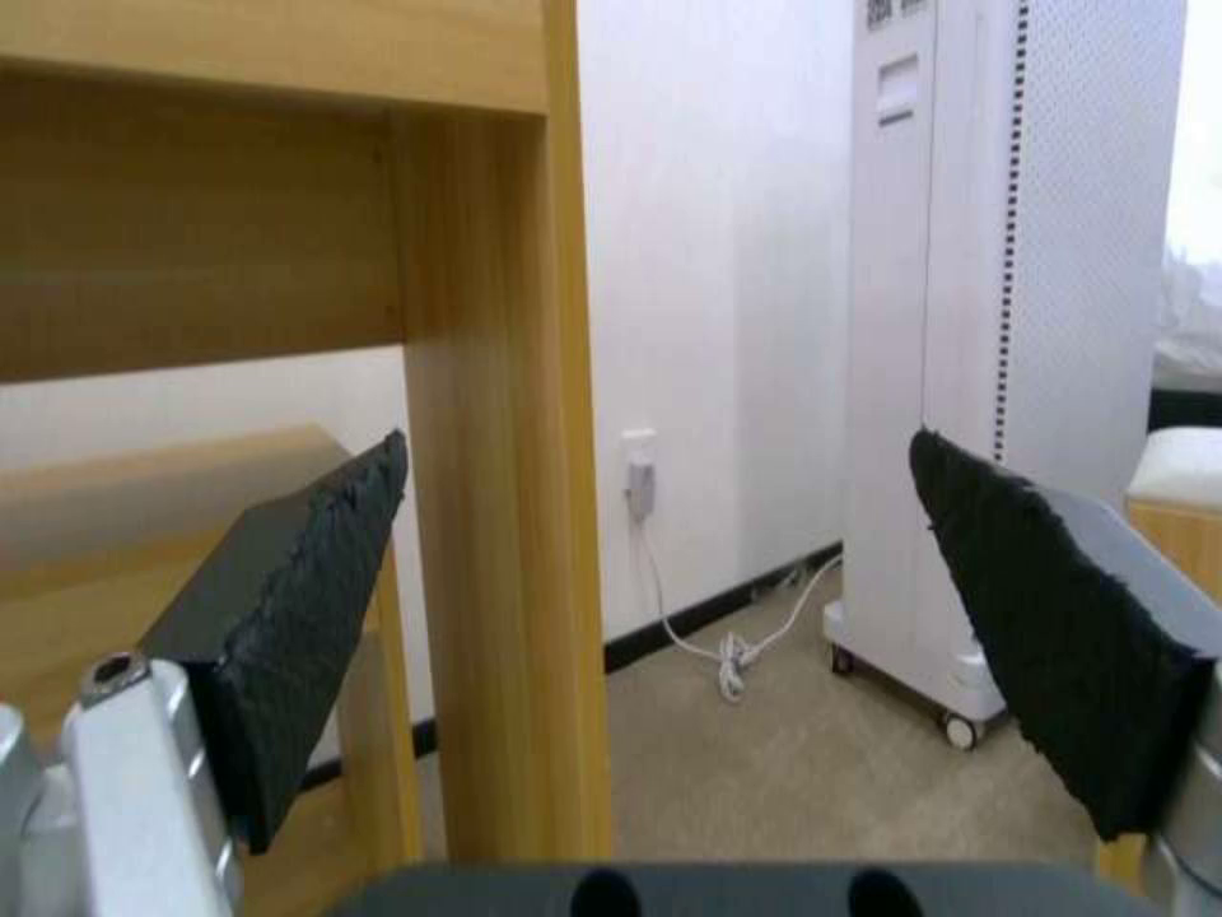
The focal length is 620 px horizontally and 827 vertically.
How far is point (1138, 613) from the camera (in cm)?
7.5
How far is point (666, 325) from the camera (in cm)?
137.6
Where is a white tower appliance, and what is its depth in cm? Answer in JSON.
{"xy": [1018, 320], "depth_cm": 94.0}
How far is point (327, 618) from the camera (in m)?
0.092
